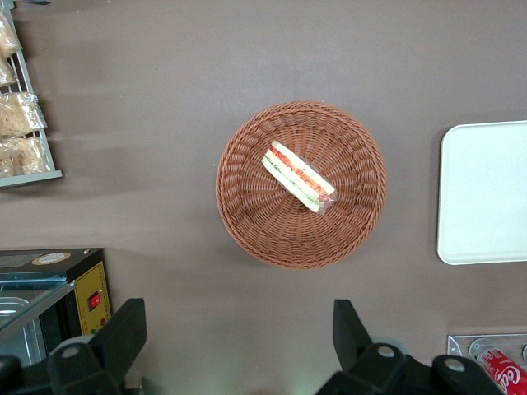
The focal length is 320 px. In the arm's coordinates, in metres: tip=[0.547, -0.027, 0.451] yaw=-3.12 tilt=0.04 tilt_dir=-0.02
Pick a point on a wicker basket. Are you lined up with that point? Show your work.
Wicker basket: pixel (266, 220)
Going straight down, the gripper lands at: (267, 191)
Offset right in the picture ~ -0.003 m
Offset up in the picture ~ -0.056 m
Picture right, in the arm's axes = (cos(yaw), sin(yaw)) = (cos(-3.12), sin(-3.12)) = (-1.000, -0.022)
Picture up, in the arm's axes = (-sin(yaw), cos(yaw)) = (0.022, -1.000)
Move = offset right * picture right + offset up * picture up = -0.003 * (-1.000, -0.022) + (-0.056) * (0.022, -1.000) = (0.002, 0.056) m
New position = tip + move = (0.547, -0.027) + (0.002, 0.056) = (0.549, 0.029) m
Length of the move = sqrt(0.002**2 + 0.056**2) = 0.056 m
Lined up (within 0.02 m)? 0.056 >= 0.02, so no
